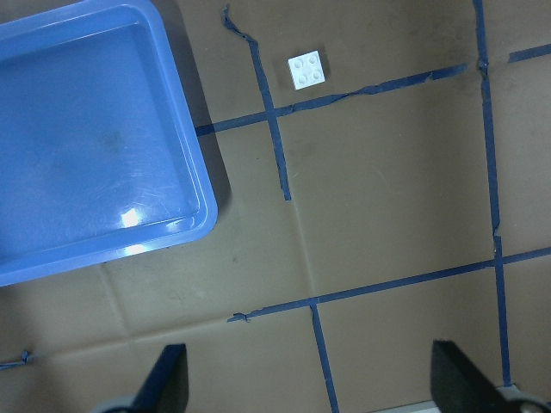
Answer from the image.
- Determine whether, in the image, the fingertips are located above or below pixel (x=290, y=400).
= above
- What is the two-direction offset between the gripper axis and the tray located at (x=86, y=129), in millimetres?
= left by 226, up by 111
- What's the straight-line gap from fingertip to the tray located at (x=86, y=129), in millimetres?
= 392
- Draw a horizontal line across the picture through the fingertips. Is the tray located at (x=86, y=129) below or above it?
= above
